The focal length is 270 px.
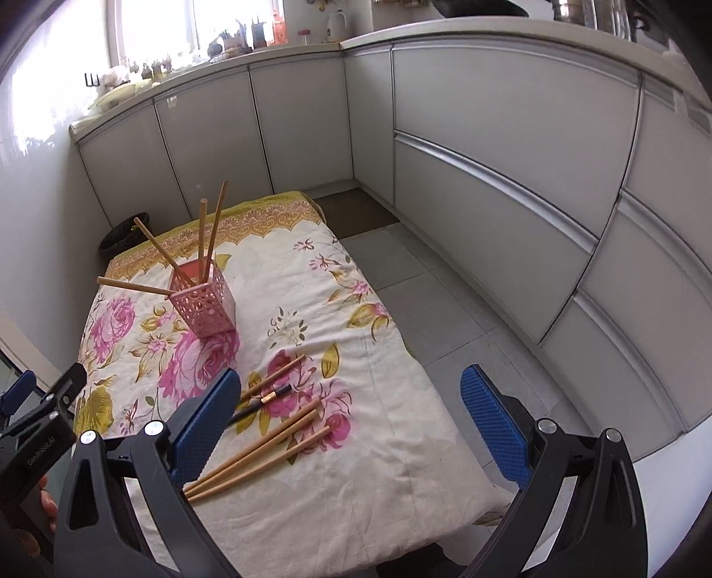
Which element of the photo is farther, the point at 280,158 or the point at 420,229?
the point at 280,158

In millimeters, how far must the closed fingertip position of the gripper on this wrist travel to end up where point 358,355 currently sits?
221

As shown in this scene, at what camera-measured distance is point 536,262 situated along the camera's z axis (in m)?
0.502

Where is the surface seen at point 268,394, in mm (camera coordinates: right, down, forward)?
(-103, 124, 315)

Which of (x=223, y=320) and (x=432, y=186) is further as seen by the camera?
(x=432, y=186)

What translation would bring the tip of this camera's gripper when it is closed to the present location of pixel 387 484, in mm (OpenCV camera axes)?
(36, 158, 99)

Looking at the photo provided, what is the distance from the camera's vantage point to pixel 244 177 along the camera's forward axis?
3.507 feet

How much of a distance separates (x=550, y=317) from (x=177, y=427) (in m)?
0.669

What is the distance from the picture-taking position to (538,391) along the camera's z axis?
56.5cm

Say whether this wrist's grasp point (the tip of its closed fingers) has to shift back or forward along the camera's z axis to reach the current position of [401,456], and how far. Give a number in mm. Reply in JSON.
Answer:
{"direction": "forward", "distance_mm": 120}

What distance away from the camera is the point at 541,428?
0.062m

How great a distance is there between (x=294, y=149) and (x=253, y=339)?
0.999 m

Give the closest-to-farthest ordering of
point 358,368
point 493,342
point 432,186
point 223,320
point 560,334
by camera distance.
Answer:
point 358,368 < point 223,320 < point 560,334 < point 493,342 < point 432,186

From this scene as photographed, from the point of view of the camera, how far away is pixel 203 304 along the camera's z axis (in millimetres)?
344

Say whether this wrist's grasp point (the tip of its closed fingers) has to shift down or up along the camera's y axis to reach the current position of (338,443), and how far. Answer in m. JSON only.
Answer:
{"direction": "down", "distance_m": 0.127}

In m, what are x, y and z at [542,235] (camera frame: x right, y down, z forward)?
(0.399, -0.122, 0.462)

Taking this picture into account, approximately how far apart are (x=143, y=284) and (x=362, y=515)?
600mm

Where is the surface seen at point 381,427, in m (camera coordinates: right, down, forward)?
(0.033, 0.147, 0.275)

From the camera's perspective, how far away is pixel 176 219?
103.4 cm

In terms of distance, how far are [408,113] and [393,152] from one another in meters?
0.185

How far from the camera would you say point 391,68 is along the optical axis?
650mm

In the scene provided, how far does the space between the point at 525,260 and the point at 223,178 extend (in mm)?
1152

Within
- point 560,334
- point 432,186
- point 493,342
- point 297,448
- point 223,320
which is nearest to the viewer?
point 297,448

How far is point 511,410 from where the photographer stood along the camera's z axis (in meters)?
0.076

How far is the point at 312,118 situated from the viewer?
1006 millimetres

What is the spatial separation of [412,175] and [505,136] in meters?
0.420

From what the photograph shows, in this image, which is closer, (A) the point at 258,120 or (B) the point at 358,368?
(B) the point at 358,368
